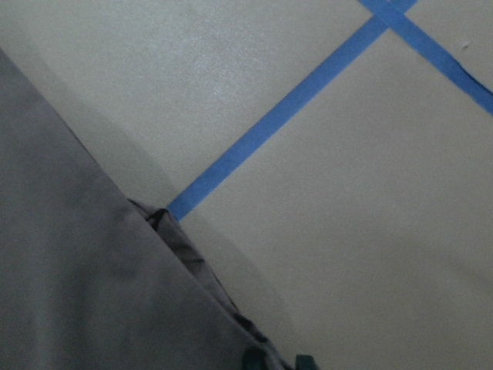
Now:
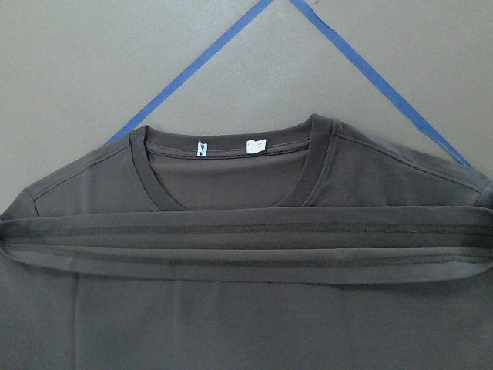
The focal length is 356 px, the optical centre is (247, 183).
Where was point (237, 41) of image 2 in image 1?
[303, 120]
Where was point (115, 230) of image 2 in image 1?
out of view
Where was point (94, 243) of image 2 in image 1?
out of view
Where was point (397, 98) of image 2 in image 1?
out of view
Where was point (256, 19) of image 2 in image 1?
[340, 78]
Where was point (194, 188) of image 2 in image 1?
out of view
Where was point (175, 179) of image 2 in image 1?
out of view
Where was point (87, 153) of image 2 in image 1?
out of view
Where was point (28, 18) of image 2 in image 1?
out of view
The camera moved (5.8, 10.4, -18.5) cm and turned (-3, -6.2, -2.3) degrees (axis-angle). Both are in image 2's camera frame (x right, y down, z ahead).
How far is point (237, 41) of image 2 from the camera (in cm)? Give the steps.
Same point in image 1: (303, 120)
Lens distortion: small
Without the rotation = (303, 120) rotated by (3, 6.2, 2.3) degrees = (347, 102)
Disparity in x = 347 − 237 = 110 px
Pixels from centre = 347 − 247 = 100 px
Depth = (focal length × move right − pixels from centre × move ahead) / disparity = (356 × 5.8 − 100 × (-18.5)) / 110 = (2064.8 − (-1850)) / 110 = 3914.8 / 110 = 35.6 cm
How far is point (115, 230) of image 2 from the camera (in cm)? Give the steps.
Same point in image 1: out of view, so can't triangulate
Depth by eye ≈ 35.6 cm
